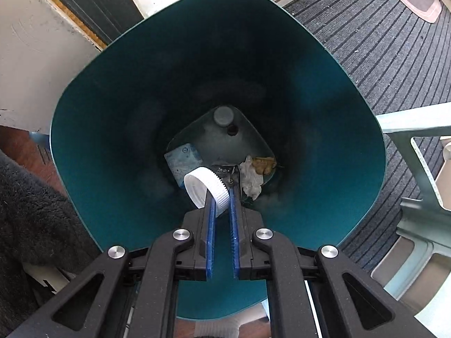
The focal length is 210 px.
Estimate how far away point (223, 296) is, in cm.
13.5
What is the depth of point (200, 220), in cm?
9.0
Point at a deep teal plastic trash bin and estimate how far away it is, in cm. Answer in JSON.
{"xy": [91, 119], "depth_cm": 18.0}
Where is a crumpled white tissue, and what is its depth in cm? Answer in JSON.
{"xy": [252, 178], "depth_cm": 38.3}
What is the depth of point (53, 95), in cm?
18.2
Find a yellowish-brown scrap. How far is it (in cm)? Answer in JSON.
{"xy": [264, 165], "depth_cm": 38.7}
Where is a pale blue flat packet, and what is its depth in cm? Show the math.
Pixel: (185, 159)
Opposite edges: (172, 172), (200, 157)
Size in the image = sqrt((200 - 172)^2 + (172 - 157)^2) = 32 px
Real size: about 6.0 cm
Depth = focal length * real size / size in the image = 210 * 6.0 / 32 = 39.4 cm
